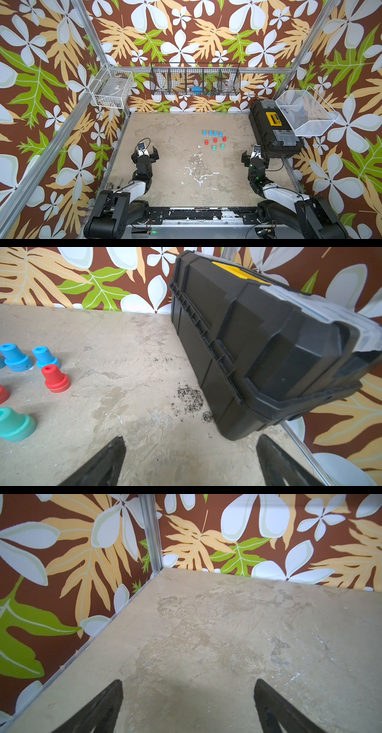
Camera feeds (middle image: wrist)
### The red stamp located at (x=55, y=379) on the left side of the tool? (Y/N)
Y.

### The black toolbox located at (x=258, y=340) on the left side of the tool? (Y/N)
N.

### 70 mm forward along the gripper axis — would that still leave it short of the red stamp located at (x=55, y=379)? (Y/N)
Y.

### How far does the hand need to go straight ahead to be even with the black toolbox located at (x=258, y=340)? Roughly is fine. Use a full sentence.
Along the tool axis, the black toolbox located at (x=258, y=340) sits beyond the tool tip by 6 cm.

